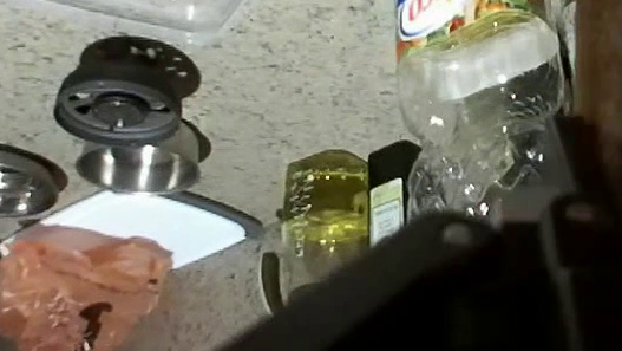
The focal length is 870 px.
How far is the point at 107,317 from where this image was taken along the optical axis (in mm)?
1041

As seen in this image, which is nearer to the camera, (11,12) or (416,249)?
(416,249)

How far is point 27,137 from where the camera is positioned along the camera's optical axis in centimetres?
88.4

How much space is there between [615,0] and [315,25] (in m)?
0.553

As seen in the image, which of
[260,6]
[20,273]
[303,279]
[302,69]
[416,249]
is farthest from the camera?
[20,273]

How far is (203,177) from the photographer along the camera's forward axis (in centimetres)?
96.1

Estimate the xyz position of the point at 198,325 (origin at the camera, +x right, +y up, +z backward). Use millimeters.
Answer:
(-130, -178, -1108)

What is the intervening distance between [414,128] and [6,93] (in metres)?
0.435

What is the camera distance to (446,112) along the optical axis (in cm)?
51.6

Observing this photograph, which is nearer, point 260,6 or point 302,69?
point 260,6

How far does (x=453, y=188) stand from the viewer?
482mm

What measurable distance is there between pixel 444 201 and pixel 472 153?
0.110ft

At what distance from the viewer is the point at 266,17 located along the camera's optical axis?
69.1 centimetres

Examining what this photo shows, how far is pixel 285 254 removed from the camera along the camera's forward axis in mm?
917

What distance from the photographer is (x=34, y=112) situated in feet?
2.758

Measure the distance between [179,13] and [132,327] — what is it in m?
0.505

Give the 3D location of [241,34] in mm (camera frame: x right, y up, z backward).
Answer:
(-56, 115, -716)

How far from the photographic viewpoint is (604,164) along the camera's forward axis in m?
0.144

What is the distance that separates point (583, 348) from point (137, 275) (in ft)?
3.299

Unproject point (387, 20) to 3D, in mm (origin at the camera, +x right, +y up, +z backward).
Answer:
(62, 125, -690)

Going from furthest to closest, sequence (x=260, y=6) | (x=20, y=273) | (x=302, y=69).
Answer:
1. (x=20, y=273)
2. (x=302, y=69)
3. (x=260, y=6)

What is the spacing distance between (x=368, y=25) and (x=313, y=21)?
4.4 centimetres
